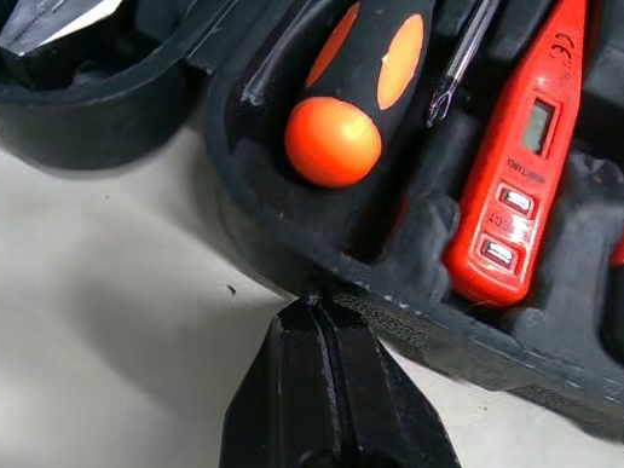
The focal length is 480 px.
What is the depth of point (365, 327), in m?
0.088
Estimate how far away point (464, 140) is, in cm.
11.0
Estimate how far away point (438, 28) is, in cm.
11.8
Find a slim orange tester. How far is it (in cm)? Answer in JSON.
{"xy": [523, 156], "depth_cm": 10.6}
